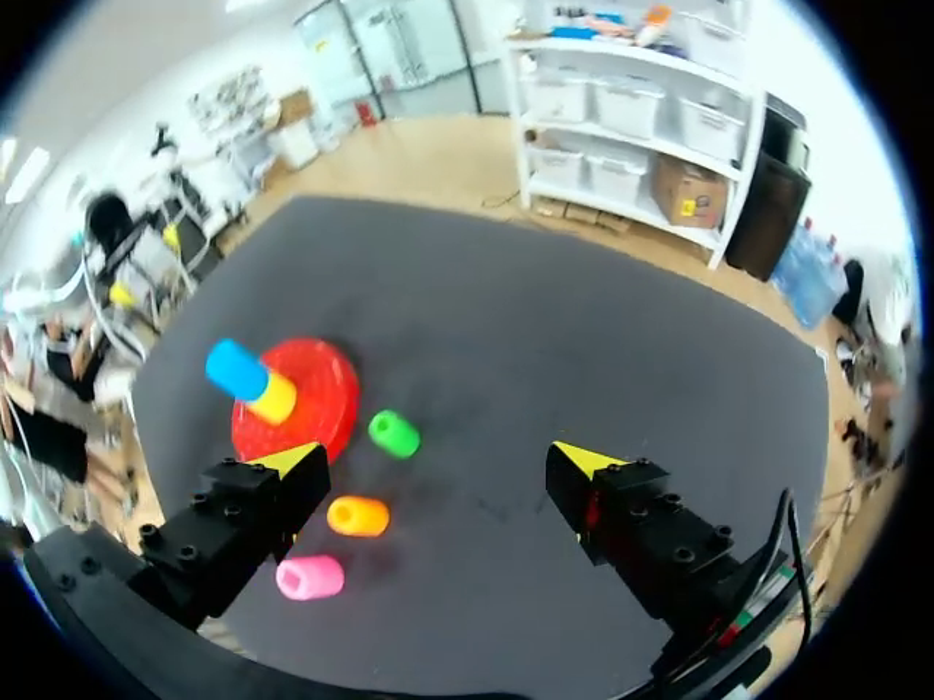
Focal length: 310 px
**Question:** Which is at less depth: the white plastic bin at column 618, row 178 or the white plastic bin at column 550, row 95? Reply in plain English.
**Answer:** The white plastic bin at column 550, row 95 is closer.

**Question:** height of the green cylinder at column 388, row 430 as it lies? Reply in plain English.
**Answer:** It's 54 mm tall.

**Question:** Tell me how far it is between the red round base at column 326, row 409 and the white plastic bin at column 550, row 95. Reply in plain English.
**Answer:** Straight line: 1426 mm.

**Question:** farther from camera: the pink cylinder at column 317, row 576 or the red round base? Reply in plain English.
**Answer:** The red round base, by depth.

